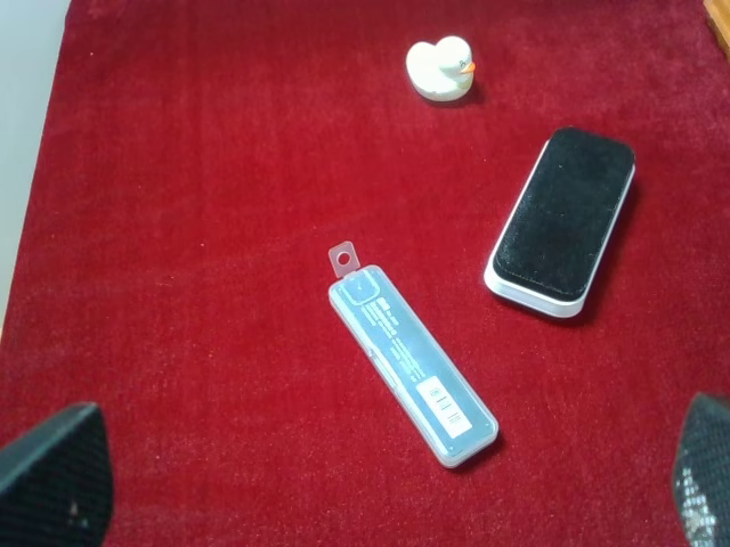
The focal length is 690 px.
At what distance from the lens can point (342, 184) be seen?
18.60 inches

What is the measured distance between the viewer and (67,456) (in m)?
0.100

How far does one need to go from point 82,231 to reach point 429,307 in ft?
0.762

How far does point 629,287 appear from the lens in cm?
42.3

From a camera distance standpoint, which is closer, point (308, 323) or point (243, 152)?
point (308, 323)

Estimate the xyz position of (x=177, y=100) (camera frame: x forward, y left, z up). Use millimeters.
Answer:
(519, 145, 132)

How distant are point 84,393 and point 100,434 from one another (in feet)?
1.030

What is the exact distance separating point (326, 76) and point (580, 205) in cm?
22.2

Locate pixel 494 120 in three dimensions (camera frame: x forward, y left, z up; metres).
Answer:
(0.500, -0.088, 0.114)

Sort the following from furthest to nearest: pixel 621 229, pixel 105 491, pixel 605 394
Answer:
pixel 621 229 > pixel 605 394 > pixel 105 491

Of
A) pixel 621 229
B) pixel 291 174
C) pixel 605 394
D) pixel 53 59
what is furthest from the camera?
pixel 53 59

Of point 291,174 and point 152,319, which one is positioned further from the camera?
point 291,174

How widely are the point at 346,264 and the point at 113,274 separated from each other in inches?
5.87

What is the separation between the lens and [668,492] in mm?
97

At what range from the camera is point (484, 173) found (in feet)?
1.555

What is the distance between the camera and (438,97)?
504 mm

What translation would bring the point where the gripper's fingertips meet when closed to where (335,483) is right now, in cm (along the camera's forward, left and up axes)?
(24.2, 2.2, -7.8)

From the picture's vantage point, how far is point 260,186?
473mm

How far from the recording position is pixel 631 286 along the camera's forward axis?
16.68 inches

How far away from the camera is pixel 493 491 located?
1.184 ft

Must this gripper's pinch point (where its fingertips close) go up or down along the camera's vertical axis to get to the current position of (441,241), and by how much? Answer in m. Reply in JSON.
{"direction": "up", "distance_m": 0.054}

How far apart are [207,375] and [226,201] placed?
12.7 centimetres

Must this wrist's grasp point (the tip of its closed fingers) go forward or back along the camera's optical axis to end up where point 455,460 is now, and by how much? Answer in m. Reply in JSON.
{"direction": "forward", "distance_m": 0.233}

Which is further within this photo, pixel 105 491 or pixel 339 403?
pixel 339 403

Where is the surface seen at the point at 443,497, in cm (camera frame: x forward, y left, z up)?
(36.0, -3.7, -11.4)

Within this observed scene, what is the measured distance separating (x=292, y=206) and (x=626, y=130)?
241mm

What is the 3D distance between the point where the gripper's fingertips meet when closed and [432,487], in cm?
25.3
